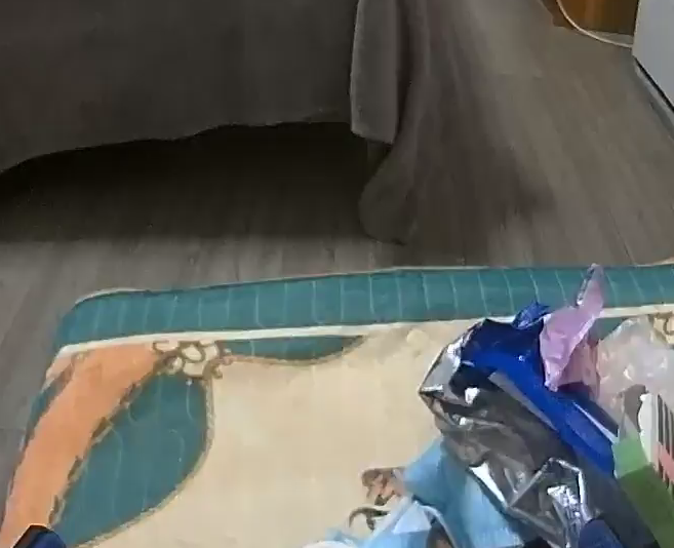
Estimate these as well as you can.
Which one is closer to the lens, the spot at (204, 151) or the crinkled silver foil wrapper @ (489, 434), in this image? The crinkled silver foil wrapper @ (489, 434)
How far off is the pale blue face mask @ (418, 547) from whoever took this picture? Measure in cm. 27.4 centimetres
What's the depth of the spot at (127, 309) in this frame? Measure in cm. 42.5 centimetres
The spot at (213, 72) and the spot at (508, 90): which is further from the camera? The spot at (508, 90)
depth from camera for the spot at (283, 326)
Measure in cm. 40.7 centimetres
